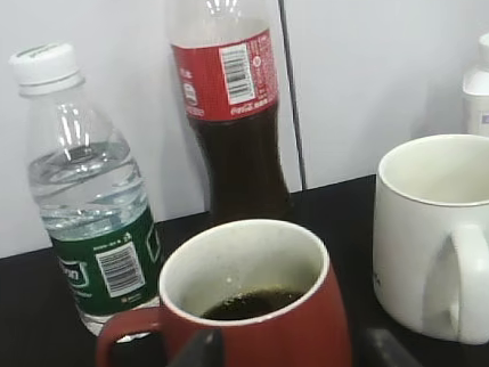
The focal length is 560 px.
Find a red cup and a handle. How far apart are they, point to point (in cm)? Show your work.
Red cup: at (288, 355), depth ~ 23.0 cm
Handle: at (471, 320), depth ~ 25.5 cm
Difference in the image plane ~ 8.4 cm
Depth difference = 25.5 - 23.0 = 2.5 cm
Distance = sqrt(difference in the image plane**2 + depth difference**2) = sqrt(8.4**2 + 2.5**2) = 8.8 cm
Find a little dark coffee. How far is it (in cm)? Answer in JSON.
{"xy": [263, 301], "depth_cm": 29.3}
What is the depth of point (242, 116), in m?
0.34
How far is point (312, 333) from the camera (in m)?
0.23
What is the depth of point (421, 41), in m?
0.44
